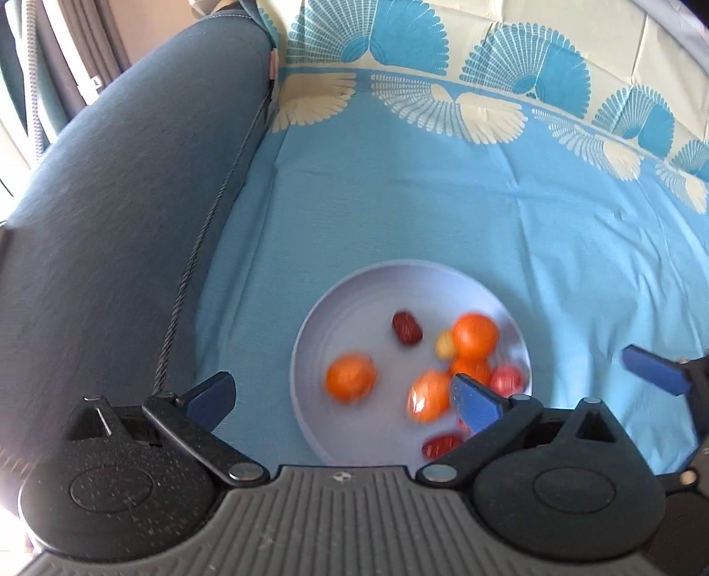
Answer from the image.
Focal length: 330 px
Along the viewing direction, how far away is pixel (563,241)?
A: 34 millimeters B: 74 millimeters C: 335 millimeters D: 157 millimeters
-> C
Along the viewing direction, how far away is pixel (239,433)?
A: 106 millimeters B: 492 millimeters C: 228 millimeters D: 1062 millimeters
-> C
Along the viewing direction, how far away is pixel (113,94)?
A: 440 millimeters B: 226 millimeters
-> B
Along the viewing direction, how far away is pixel (204,35)?
A: 70 millimeters B: 315 millimeters C: 149 millimeters
-> B
Along the viewing direction, how far away is pixel (516,382)?
A: 229 millimeters B: 24 millimeters C: 51 millimeters D: 108 millimeters
-> A
Along the viewing direction, how far away is pixel (484,394)?
A: 229 millimeters B: 107 millimeters
-> B
Along the viewing direction, how far away is pixel (68,305)?
A: 665 millimeters B: 402 millimeters C: 244 millimeters D: 148 millimeters
-> D
